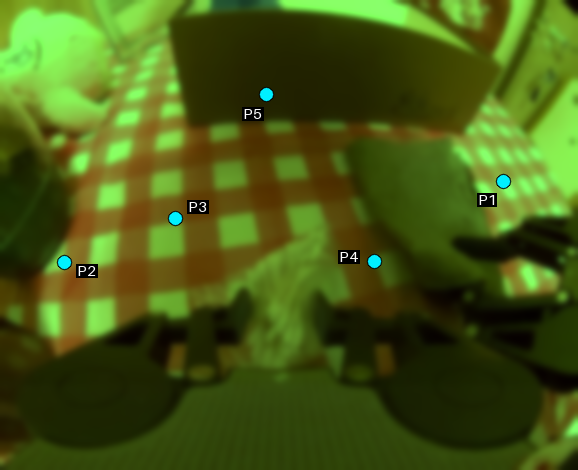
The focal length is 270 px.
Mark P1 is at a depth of 252 mm.
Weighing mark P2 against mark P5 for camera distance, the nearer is mark P2.
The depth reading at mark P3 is 199 mm.
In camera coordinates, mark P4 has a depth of 191 mm.
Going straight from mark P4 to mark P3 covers 155 mm.
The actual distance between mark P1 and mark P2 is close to 479 mm.
